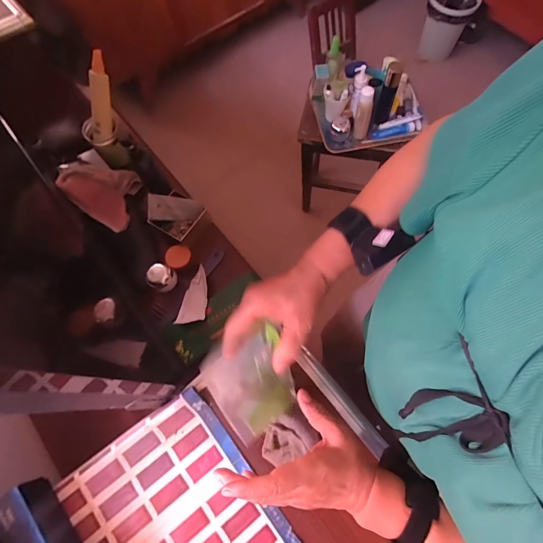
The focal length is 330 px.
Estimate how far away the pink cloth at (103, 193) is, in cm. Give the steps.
Endpoints: (59, 169), (134, 193)
Physical size ≈ 18.8 cm
Size in the image = √((134 − 59)² + (193 − 169)²) = 79 px
Depth = focal length × physical size / size in the image = 330 × 18.8 / 79 = 78.5 cm
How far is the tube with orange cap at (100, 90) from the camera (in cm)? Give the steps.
Endpoints: (94, 49), (105, 142)
Physical size ≈ 21.6 cm
Size in the image = √((105 − 94)² + (142 − 49)²) = 94 px
Depth = focal length × physical size / size in the image = 330 × 21.6 / 94 = 75.8 cm
